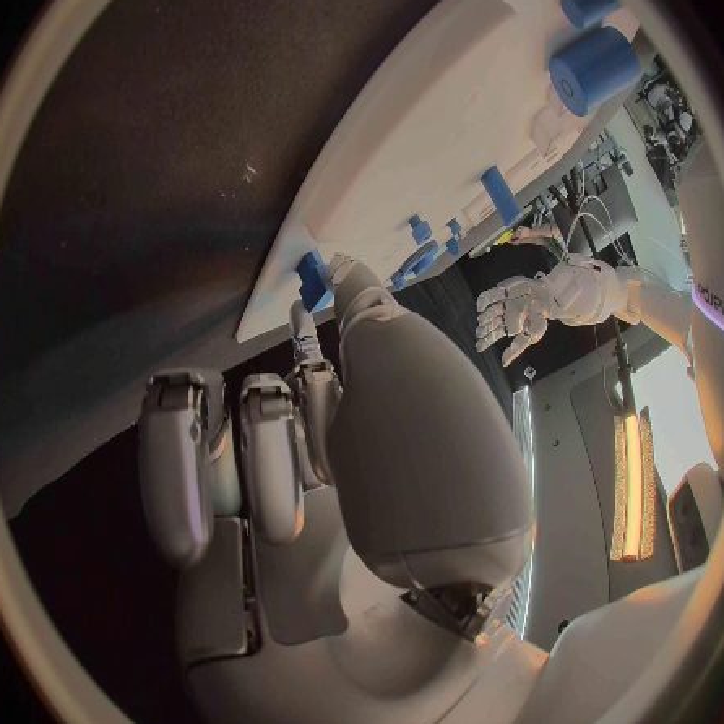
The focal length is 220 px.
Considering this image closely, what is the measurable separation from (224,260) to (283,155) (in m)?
0.054

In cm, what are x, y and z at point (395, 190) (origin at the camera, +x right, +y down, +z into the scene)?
(1.7, -6.9, 9.5)

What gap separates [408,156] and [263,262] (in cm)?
9.3

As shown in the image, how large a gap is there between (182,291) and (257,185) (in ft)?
0.196

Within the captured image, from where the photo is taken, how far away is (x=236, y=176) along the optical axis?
60 mm

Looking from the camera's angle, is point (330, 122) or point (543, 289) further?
point (543, 289)

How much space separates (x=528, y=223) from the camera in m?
1.247

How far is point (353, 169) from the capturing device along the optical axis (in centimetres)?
7.1

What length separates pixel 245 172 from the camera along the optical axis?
2.43 inches

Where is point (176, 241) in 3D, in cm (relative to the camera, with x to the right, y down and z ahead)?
(-7.4, -3.8, 6.2)

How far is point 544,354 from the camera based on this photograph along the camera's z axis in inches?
87.03

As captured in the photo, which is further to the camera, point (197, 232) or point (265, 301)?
point (265, 301)

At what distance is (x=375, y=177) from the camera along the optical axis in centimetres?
7.7

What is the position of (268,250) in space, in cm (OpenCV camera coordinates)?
(-5.4, -5.1, 11.3)

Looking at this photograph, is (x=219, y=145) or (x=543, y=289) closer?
(x=219, y=145)

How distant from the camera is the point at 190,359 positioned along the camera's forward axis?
0.152 metres

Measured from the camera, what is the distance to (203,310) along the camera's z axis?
4.53 inches

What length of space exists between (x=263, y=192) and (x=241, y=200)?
1.0cm

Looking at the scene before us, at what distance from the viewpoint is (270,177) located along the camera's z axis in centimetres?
7.1

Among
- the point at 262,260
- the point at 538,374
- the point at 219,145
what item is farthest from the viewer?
the point at 538,374

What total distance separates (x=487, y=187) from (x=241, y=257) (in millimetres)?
171

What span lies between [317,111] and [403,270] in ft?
0.756

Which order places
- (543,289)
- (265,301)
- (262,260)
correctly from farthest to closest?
1. (543,289)
2. (265,301)
3. (262,260)
